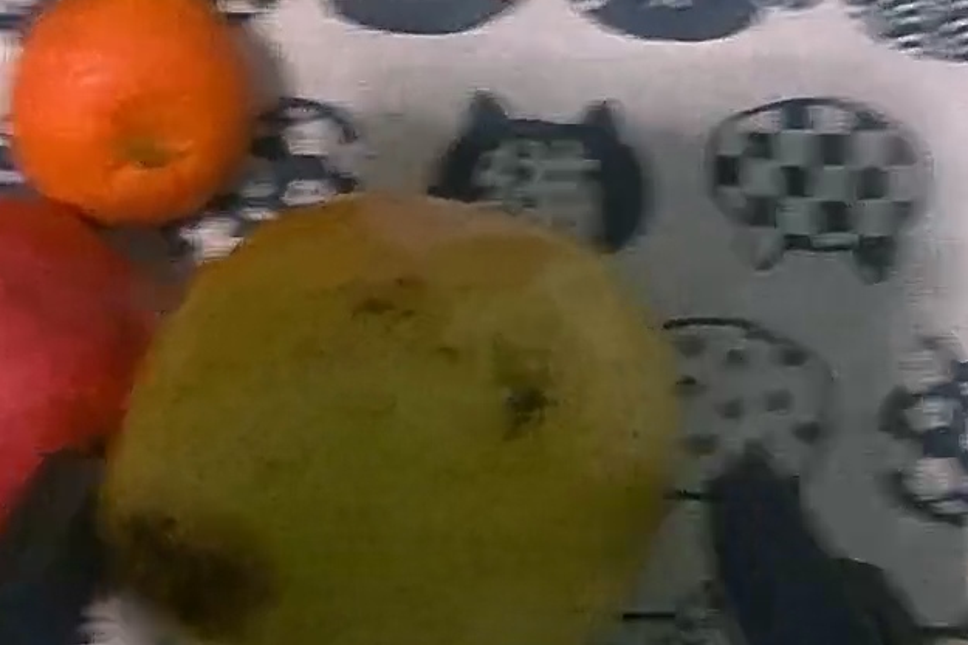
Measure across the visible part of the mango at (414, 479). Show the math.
Physical size: about 6.4 cm
Edges: (140, 366), (641, 573)
Size in pixels = sqrt((641 - 140)^2 + (573 - 366)^2) = 542 px
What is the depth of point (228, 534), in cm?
9.3
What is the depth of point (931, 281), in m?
0.151
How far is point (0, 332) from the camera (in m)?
0.117
